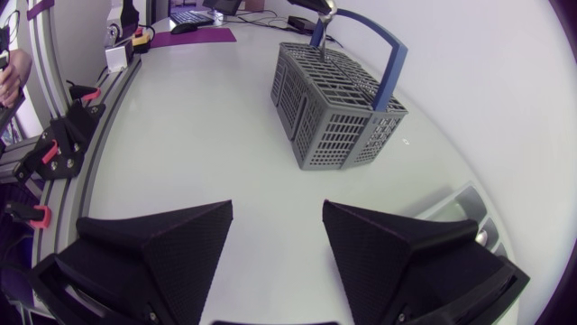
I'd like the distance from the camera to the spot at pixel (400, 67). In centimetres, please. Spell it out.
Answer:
Nineteen centimetres.
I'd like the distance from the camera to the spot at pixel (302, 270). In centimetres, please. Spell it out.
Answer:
Twenty centimetres.
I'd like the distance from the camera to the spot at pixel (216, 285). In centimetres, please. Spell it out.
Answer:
Seventeen centimetres.
